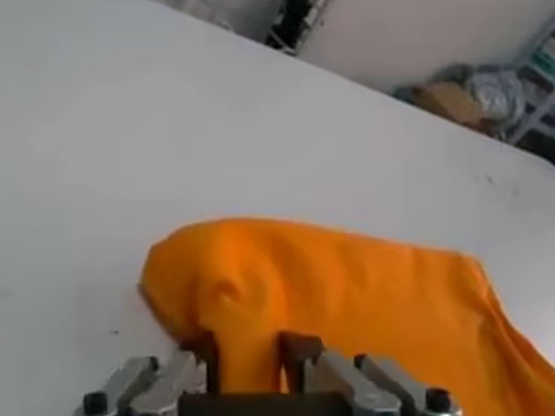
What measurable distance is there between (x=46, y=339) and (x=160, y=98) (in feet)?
0.78

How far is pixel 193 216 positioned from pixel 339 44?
212.2cm

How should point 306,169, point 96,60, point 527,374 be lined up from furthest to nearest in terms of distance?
point 306,169
point 96,60
point 527,374

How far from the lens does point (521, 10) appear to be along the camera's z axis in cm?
250.4

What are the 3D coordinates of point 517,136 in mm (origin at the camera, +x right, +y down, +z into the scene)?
(1156, -345, 2639)

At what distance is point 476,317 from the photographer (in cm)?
36.5

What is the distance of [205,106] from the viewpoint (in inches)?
16.69

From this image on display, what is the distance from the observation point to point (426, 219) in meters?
0.49

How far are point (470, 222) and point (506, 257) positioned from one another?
47mm

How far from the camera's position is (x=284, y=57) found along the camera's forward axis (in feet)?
2.04

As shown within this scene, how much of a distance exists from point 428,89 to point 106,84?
2.30 metres

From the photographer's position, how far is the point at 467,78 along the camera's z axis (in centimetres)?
258.4

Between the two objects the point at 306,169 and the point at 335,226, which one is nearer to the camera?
the point at 335,226

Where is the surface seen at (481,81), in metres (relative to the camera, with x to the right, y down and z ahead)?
(0.944, -0.590, 2.533)

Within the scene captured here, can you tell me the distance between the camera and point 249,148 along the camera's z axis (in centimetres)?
40.8

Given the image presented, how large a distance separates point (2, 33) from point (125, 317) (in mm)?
239

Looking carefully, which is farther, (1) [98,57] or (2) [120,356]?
(1) [98,57]

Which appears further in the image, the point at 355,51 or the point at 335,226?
the point at 355,51

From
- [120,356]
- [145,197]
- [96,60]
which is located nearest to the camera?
[120,356]

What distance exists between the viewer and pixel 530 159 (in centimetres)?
91.8

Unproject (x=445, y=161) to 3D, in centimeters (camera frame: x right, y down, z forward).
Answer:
(20.3, -5.6, 65.6)

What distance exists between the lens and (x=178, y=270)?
25.8cm

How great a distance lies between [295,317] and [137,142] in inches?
5.97
